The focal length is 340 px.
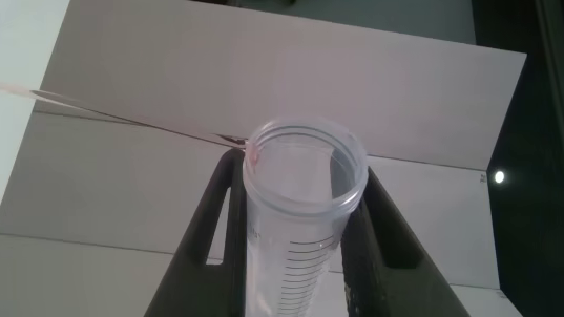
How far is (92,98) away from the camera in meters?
1.059

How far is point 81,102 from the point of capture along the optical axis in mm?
1058

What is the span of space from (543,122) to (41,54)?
3.063 meters

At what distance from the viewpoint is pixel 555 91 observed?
2.486m

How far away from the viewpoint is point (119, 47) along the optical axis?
3.376 feet

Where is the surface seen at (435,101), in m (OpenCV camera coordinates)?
(0.524, -0.195, 1.206)

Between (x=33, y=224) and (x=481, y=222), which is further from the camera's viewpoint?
(x=481, y=222)

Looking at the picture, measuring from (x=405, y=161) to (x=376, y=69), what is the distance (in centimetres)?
35.7

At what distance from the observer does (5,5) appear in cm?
26.4

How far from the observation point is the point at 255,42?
3.494ft

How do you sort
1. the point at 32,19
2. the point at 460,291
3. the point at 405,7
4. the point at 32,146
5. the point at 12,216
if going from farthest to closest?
the point at 405,7
the point at 460,291
the point at 32,146
the point at 12,216
the point at 32,19

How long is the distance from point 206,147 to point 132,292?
48.1 cm

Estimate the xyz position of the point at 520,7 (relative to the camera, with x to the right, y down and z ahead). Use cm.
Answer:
(198.5, -125.4, 299.5)

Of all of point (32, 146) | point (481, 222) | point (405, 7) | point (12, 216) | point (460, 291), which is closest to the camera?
point (12, 216)

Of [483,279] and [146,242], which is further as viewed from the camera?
[483,279]

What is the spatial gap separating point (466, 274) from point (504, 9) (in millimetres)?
2961

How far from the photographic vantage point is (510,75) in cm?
121.3

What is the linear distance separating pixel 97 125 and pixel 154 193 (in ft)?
0.980

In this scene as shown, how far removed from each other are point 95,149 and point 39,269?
1.244ft

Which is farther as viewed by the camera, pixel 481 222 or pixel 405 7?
pixel 405 7

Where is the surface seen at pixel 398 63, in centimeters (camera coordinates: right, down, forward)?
(37.8, -30.8, 114.5)

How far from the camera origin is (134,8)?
100.7 centimetres

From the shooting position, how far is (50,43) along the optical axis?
325mm
